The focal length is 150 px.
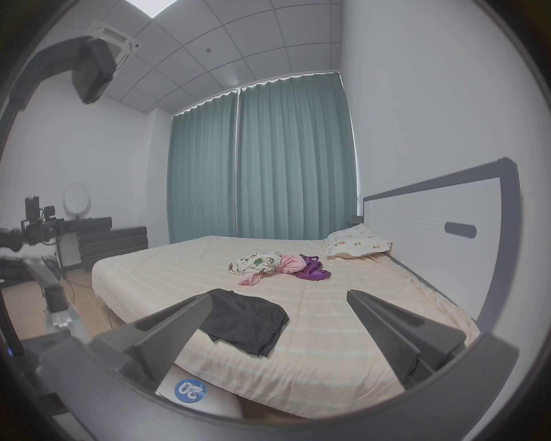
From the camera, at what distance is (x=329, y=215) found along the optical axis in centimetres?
187.7

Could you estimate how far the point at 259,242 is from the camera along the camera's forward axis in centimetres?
157.2

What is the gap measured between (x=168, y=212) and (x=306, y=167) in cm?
268.6

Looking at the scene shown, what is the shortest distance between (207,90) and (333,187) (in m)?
2.698

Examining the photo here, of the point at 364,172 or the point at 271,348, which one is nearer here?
the point at 271,348

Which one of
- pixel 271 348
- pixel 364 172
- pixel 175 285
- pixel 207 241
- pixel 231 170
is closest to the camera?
pixel 271 348

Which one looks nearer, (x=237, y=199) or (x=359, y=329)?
(x=359, y=329)

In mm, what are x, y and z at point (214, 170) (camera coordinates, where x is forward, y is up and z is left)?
(2231, 821, 970)

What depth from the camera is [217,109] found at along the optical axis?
215.5cm

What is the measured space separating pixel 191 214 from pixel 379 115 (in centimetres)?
283.7

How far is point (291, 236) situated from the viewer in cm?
200.5

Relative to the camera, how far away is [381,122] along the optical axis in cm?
82.9

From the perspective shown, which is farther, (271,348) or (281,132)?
(281,132)

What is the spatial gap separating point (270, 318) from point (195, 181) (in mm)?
2565

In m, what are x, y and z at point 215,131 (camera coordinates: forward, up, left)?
(2.185, 1.511, 1.003)

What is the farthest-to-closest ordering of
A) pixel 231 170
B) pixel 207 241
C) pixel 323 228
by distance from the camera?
1. pixel 231 170
2. pixel 323 228
3. pixel 207 241

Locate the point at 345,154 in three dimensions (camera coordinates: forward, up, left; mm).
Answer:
(1749, 873, -923)

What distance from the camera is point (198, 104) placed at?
2.250 metres

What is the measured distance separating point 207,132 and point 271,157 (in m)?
1.348

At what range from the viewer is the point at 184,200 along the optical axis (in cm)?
243.4

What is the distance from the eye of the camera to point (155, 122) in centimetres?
205.1

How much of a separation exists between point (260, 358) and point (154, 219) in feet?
9.833

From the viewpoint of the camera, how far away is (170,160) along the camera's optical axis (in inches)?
97.84
